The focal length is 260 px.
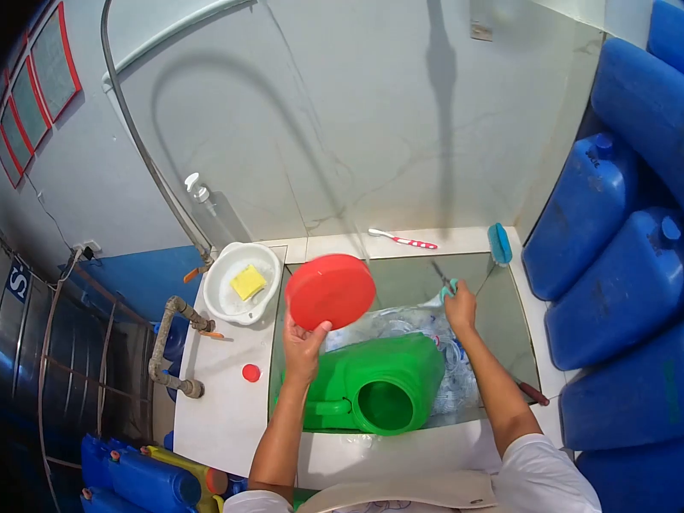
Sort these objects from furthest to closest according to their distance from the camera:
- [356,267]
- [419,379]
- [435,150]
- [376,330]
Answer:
[376,330], [435,150], [419,379], [356,267]

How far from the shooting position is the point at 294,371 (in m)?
0.348

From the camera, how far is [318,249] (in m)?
0.684

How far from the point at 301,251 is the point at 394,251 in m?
0.241

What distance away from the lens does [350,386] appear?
454 mm

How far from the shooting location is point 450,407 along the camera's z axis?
708 mm

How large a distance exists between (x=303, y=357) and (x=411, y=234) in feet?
1.457

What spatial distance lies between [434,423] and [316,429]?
1.290ft

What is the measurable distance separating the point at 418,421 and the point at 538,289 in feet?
1.358

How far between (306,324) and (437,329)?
26.11 inches

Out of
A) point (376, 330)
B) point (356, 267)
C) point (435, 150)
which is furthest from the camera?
point (376, 330)

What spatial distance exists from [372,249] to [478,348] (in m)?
0.357

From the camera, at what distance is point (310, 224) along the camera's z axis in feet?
2.237

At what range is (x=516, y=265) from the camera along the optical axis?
572mm

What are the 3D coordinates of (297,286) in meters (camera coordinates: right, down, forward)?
(-0.057, 0.038, 0.334)

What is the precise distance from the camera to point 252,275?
63.3 cm

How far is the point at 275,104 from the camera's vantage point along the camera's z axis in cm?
41.7

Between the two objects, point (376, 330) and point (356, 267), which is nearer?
point (356, 267)

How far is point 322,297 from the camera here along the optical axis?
343 mm

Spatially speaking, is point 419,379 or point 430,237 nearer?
point 419,379

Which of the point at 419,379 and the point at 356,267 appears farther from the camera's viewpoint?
the point at 419,379

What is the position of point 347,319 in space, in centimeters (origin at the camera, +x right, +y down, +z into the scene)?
(0.7, 8.9, 36.7)

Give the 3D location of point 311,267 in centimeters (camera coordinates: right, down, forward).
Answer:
(-3.9, 1.5, 33.5)
